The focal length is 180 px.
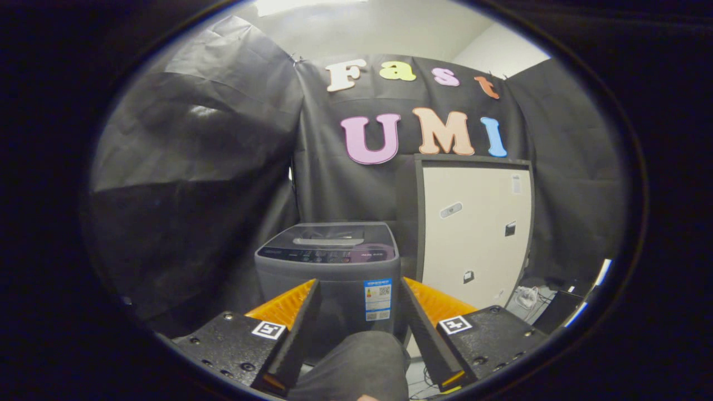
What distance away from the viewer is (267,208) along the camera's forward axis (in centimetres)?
52.8

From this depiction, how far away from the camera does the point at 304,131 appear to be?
0.553 m

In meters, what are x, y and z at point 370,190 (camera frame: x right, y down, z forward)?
(0.029, -0.065, 0.586)

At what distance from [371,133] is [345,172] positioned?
0.172 m

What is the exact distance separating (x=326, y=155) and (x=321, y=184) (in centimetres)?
11.3

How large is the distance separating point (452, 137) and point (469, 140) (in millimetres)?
76

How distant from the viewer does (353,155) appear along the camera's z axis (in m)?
0.573

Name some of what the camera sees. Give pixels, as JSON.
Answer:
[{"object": "washing machine", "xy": [328, 267]}, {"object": "pale cabinet", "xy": [473, 228]}]

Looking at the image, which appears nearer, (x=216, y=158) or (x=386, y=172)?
(x=216, y=158)

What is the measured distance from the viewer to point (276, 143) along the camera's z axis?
520mm

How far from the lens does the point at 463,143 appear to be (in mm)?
529

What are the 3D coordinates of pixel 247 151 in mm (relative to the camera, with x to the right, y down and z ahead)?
(-333, -189, 438)

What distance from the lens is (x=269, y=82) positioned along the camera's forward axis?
1.478 ft

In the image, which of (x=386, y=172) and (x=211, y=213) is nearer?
(x=211, y=213)

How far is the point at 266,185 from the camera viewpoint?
527 millimetres

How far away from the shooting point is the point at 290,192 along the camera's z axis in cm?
55.5

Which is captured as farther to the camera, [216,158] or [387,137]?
[387,137]

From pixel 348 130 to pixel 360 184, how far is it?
0.703ft
